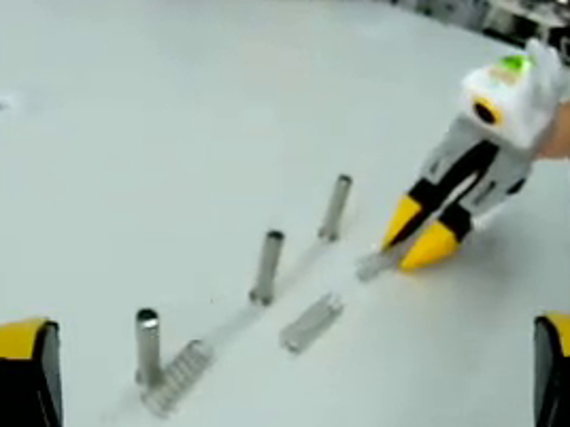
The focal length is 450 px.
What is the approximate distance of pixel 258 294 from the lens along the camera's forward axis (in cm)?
30.0

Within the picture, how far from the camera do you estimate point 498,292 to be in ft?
1.155

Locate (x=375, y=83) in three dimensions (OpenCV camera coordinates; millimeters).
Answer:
(156, -219, 740)

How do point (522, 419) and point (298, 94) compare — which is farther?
point (298, 94)

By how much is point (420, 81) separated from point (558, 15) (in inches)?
171.09

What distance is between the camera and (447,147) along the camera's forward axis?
0.362 meters

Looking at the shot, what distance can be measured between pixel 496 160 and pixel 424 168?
6.2 cm

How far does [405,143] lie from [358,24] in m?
0.723

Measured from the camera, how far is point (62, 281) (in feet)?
0.911

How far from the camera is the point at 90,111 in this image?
46.7 cm

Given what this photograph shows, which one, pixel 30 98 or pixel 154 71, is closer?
pixel 30 98

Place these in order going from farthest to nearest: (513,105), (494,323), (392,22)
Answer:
(392,22) → (494,323) → (513,105)

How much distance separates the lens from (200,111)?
52.2cm

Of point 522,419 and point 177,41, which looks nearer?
point 522,419

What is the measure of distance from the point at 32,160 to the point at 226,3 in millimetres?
863

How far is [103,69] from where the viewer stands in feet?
1.874

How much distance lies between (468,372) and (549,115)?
0.199m

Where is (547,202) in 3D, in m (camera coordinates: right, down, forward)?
(0.322, 0.002, 0.492)

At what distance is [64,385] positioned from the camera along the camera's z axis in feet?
0.721

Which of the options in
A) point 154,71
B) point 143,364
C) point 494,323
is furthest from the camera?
point 154,71

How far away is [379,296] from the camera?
0.330 metres

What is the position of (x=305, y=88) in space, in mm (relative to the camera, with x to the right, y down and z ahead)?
(30, -186, 652)

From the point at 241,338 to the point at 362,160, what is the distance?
11.21 inches
